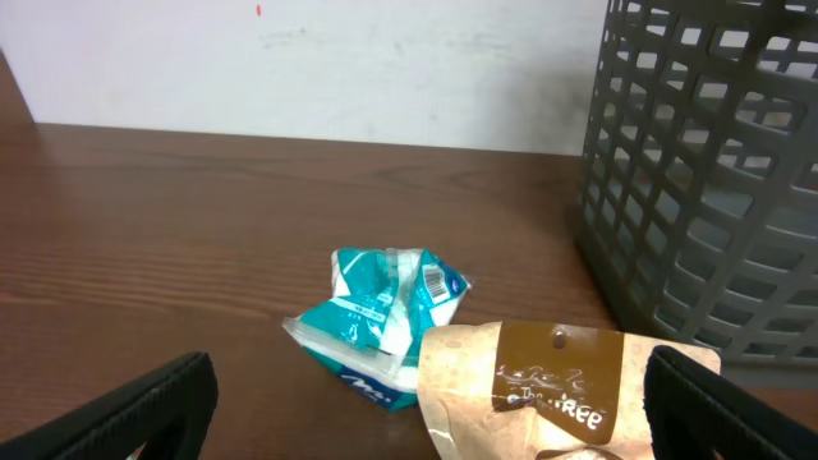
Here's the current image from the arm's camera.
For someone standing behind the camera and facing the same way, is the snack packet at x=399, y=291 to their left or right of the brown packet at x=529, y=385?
Left

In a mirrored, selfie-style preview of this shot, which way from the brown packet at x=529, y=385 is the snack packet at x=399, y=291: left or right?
Right

